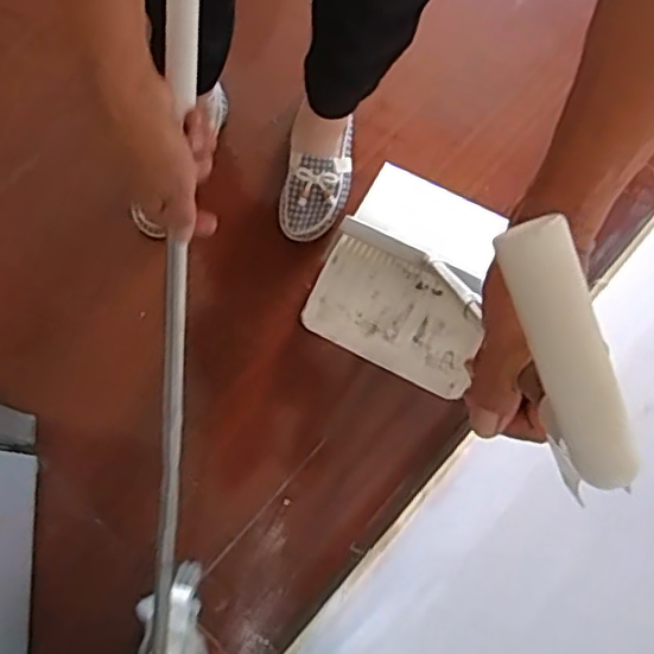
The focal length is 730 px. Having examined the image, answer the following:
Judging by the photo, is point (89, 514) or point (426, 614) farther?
point (89, 514)

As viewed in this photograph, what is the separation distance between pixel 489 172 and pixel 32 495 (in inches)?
31.93

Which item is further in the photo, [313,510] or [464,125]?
[464,125]

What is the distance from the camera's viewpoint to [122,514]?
98.6cm

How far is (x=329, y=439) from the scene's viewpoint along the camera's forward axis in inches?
40.55

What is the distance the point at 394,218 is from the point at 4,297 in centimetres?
54.7

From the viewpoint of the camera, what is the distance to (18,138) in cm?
107.9

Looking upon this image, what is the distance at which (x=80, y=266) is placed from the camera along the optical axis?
998mm

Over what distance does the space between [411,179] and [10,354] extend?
59.5cm

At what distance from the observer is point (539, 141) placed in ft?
3.72

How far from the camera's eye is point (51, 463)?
954mm

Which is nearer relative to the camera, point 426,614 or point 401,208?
point 426,614

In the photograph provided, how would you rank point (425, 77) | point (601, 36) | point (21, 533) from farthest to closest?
1. point (425, 77)
2. point (21, 533)
3. point (601, 36)

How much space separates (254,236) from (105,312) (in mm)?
252

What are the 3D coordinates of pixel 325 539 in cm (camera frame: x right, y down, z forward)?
(-0.5, 28.3, 99.3)

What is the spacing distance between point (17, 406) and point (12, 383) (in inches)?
1.23

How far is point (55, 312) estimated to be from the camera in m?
0.98

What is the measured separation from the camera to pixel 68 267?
99.3 cm

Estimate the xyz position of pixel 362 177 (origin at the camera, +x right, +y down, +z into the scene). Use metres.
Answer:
(0.051, -0.225, 1.088)

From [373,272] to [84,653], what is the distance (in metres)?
0.65

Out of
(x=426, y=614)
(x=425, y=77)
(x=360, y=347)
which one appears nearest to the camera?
(x=426, y=614)

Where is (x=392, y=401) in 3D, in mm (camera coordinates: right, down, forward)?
(89, 104, 1053)

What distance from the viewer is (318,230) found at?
1.06 m
